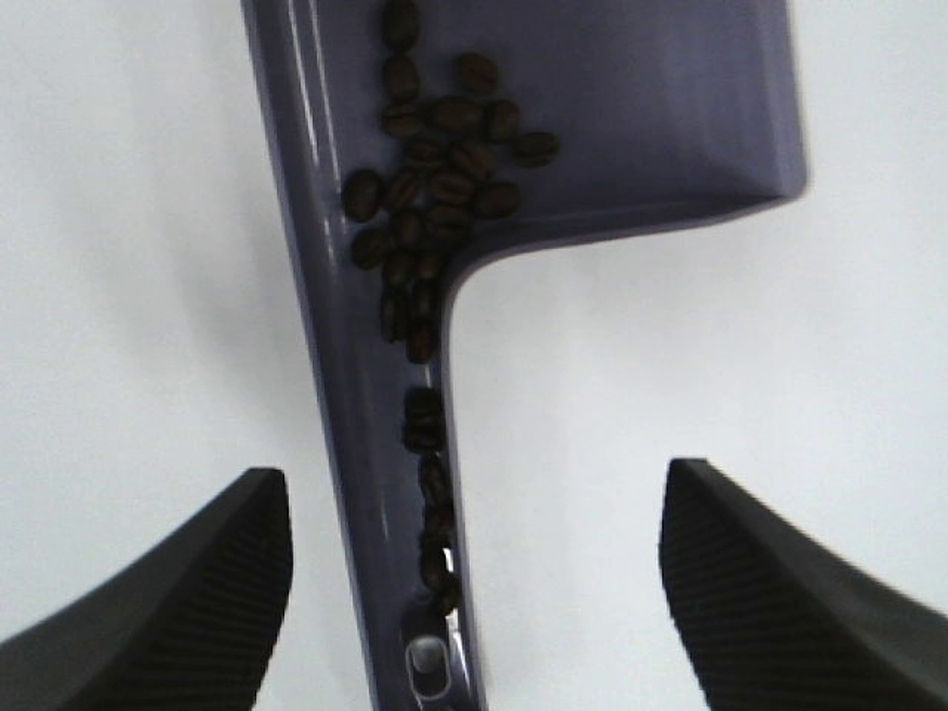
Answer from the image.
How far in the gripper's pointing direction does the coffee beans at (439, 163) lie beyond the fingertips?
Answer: 0.095 metres along the approach axis.
